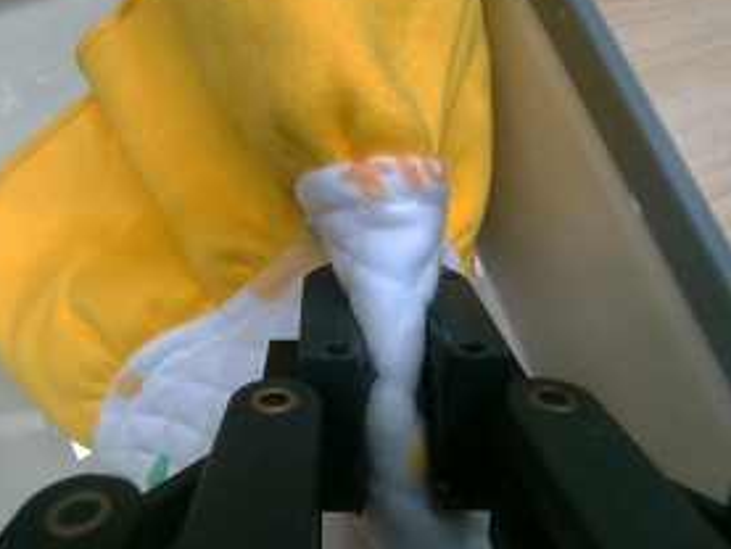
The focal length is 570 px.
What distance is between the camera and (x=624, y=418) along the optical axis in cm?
14.3

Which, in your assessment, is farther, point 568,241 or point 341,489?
point 568,241

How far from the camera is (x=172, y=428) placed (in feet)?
0.36

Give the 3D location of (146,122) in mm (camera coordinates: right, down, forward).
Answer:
(-45, -31, 114)

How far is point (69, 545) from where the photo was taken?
0.05 m

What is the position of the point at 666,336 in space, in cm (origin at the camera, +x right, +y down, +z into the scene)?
(6.0, 1.3, 11.9)

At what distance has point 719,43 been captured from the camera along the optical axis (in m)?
0.23

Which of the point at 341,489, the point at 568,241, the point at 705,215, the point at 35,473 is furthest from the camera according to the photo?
the point at 35,473

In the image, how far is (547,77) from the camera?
0.421 ft

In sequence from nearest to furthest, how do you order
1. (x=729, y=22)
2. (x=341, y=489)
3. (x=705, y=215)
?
(x=341, y=489)
(x=705, y=215)
(x=729, y=22)

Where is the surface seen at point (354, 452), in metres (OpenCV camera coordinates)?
(-0.002, 0.024, 0.077)

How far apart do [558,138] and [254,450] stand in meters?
0.10

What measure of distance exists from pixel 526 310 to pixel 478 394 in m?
0.10

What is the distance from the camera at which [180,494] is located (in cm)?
6.6

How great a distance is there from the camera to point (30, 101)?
19.4cm

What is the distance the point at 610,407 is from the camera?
14.7cm

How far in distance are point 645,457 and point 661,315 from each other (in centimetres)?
6.4

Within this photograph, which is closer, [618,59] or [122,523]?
[122,523]

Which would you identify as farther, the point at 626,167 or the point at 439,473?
the point at 626,167

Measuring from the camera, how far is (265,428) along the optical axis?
0.212 ft

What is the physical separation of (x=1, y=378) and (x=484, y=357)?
0.16m

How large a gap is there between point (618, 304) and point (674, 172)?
0.109 ft
